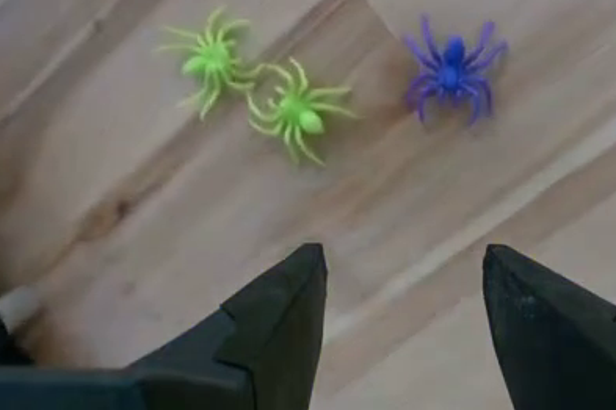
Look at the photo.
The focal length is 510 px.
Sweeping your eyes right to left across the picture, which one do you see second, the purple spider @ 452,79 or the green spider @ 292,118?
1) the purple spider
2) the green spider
2) the green spider
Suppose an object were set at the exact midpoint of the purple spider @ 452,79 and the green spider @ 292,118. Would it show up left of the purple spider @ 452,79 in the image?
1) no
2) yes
2) yes
